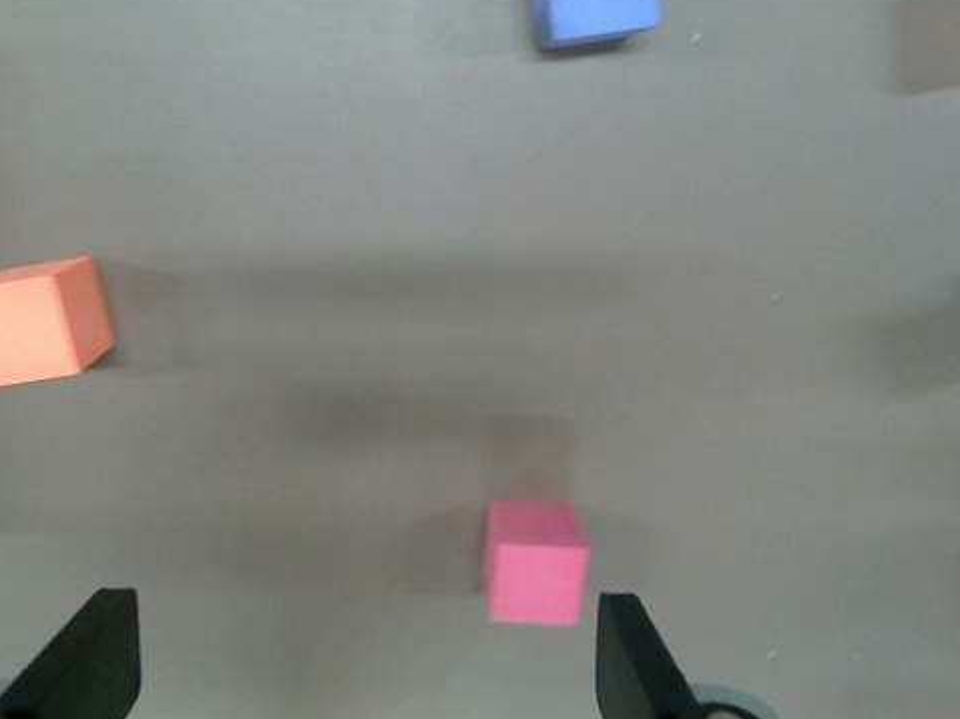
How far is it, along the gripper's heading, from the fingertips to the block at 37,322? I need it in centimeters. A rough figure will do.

30 cm.

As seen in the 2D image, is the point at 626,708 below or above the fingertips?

Below.

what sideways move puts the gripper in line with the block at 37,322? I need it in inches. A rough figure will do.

Left by 8 in.

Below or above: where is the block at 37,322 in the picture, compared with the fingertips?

Above.

